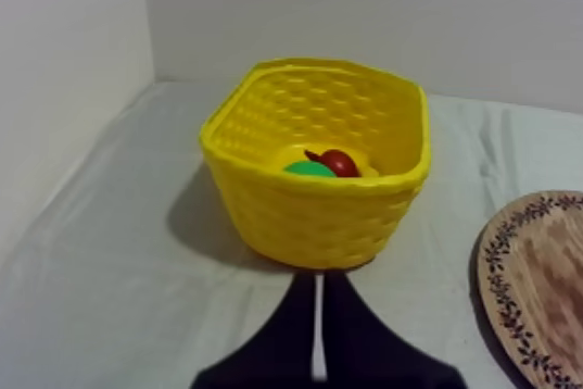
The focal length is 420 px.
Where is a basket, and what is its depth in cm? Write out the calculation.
Pixel: (318, 222)
Edge pixels: (207, 163), (429, 163)
Size in the image = 429 - 207 = 222 px
True size ≈ 17.1 cm
Distance = focal length * true size / size in the image = 420 * 17.1 / 222 = 32.4 cm
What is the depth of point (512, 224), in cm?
39.0
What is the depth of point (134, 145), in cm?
54.5
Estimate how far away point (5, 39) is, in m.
0.337
